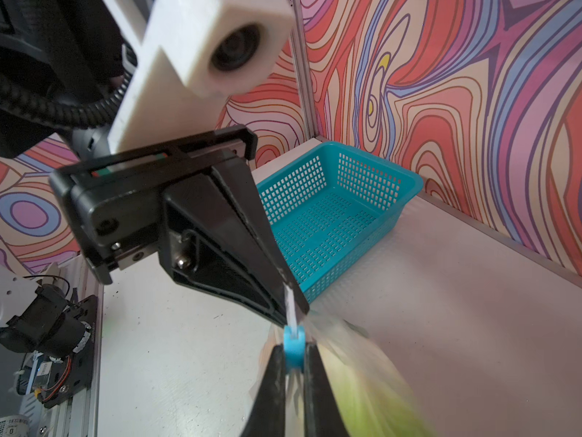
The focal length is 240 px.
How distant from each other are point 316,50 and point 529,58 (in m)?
0.508

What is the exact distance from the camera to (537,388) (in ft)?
0.962

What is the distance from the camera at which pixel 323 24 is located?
0.630 metres

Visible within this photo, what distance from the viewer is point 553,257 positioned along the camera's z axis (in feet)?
1.320

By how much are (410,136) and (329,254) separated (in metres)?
0.317

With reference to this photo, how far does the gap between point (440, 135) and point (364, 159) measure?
153 mm

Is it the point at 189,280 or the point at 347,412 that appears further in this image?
the point at 347,412

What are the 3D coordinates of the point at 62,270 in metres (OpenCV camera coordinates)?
(-0.604, 0.128, 0.658)

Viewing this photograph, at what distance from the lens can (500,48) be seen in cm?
35.1

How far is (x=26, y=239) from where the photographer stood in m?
0.636

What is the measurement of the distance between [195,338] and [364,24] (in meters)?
0.686

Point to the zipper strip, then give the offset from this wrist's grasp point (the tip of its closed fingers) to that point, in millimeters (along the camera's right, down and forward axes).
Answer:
(291, 302), offset (-1, -16, 12)

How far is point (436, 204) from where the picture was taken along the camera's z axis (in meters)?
0.537

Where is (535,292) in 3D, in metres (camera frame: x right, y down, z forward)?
(0.372, 0.105, 0.365)

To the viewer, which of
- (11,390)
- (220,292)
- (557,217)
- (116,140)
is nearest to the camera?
(116,140)

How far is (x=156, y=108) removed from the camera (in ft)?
0.321

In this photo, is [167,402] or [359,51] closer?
[167,402]

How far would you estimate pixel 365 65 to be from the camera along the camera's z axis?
1.886 ft
